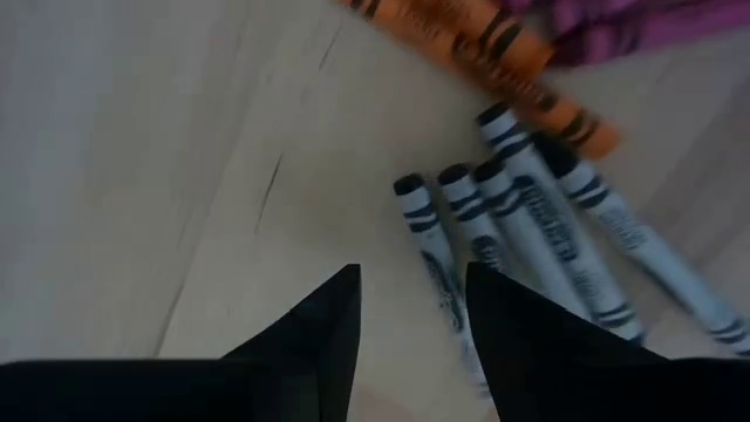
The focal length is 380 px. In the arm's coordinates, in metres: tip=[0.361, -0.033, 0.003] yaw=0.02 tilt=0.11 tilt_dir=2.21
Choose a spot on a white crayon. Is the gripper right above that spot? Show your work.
White crayon: pixel (504, 201)
Going straight down, the gripper lands at: (413, 264)
Error right in the image ~ 0.023 m
Error up in the image ~ 0.023 m
Image right, in the arm's axes = (cos(yaw), sin(yaw)) = (cos(0.02), sin(0.02)) = (1.000, 0.020)
Image up, in the arm's axes = (-sin(yaw), cos(yaw)) = (-0.020, 1.000)
Move = error right * image right + error up * image up = 0.023 * (1.000, 0.020) + 0.023 * (-0.020, 1.000) = (0.023, 0.023) m
New position = tip + move = (0.361, -0.033) + (0.023, 0.023) = (0.384, -0.010) m
Distance to move = sqrt(0.023**2 + 0.023**2) = 0.033 m
Lined up (within 0.02 m)? 0.033 >= 0.02, so no
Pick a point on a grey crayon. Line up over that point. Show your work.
Grey crayon: pixel (485, 239)
Going straight down, the gripper lands at: (413, 264)
Error right in the image ~ 0.020 m
Error up in the image ~ 0.011 m
Image right, in the arm's axes = (cos(yaw), sin(yaw)) = (cos(0.02), sin(0.02)) = (1.000, 0.020)
Image up, in the arm's axes = (-sin(yaw), cos(yaw)) = (-0.020, 1.000)
Move = error right * image right + error up * image up = 0.020 * (1.000, 0.020) + 0.011 * (-0.020, 1.000) = (0.020, 0.011) m
New position = tip + move = (0.361, -0.033) + (0.020, 0.011) = (0.381, -0.022) m
Distance to move = sqrt(0.020**2 + 0.011**2) = 0.023 m
Lined up before moving (within 0.02 m)? 0.023 >= 0.02, so no
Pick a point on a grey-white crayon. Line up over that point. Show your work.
Grey-white crayon: pixel (504, 133)
Going straight down, the gripper lands at: (413, 264)
Error right in the image ~ 0.022 m
Error up in the image ~ 0.041 m
Image right, in the arm's axes = (cos(yaw), sin(yaw)) = (cos(0.02), sin(0.02)) = (1.000, 0.020)
Image up, in the arm's axes = (-sin(yaw), cos(yaw)) = (-0.020, 1.000)
Move = error right * image right + error up * image up = 0.022 * (1.000, 0.020) + 0.041 * (-0.020, 1.000) = (0.021, 0.041) m
New position = tip + move = (0.361, -0.033) + (0.021, 0.041) = (0.382, 0.008) m
Distance to move = sqrt(0.021**2 + 0.041**2) = 0.046 m
Lined up before moving (within 0.02 m)? 0.046 >= 0.02, so no
